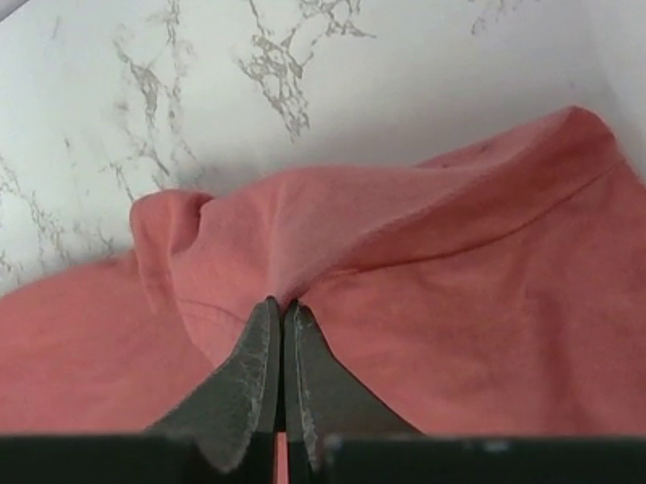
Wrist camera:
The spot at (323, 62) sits 27.0 centimeters from the camera.
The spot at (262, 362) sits 10.4 centimeters from the camera.
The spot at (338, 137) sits 27.0 centimeters from the camera.
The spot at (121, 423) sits 34.5 centimeters from the camera.
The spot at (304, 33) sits 27.3 centimeters from the camera.
